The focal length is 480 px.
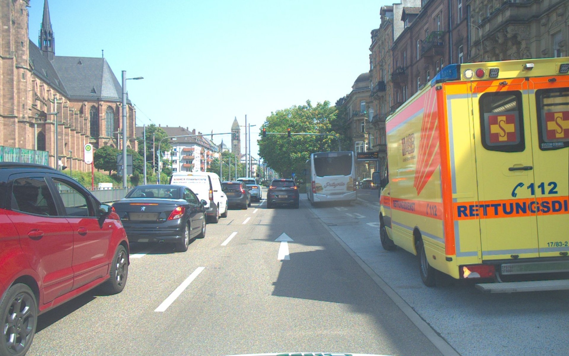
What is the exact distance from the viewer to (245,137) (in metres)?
65.5

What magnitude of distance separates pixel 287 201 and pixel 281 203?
516 mm

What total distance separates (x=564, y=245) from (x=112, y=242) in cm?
547

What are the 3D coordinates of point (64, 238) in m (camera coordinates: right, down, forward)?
(-2.19, 0.59, 4.68)

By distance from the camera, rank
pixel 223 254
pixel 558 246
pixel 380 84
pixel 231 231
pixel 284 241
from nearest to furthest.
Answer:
pixel 558 246 < pixel 223 254 < pixel 284 241 < pixel 231 231 < pixel 380 84

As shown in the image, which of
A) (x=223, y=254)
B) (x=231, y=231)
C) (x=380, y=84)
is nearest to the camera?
(x=223, y=254)

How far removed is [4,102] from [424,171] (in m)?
85.7

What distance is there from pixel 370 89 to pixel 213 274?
63545mm

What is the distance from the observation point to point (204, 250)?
1059cm

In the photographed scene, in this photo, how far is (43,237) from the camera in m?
4.34

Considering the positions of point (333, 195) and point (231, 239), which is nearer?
point (231, 239)

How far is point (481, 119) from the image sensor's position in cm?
908

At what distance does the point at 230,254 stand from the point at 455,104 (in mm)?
5940

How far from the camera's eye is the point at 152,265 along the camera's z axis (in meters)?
8.72

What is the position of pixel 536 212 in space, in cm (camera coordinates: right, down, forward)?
(289, 42, 560)

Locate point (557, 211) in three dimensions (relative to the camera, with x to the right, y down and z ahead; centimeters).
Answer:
(311, 40, 555)

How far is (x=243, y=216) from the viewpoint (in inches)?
819

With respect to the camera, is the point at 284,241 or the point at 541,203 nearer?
the point at 541,203

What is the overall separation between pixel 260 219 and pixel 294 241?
734cm

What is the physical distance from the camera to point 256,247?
11.1 meters

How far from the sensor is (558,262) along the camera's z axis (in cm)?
549

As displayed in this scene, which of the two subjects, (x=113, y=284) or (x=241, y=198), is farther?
(x=241, y=198)

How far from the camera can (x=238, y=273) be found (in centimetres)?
792
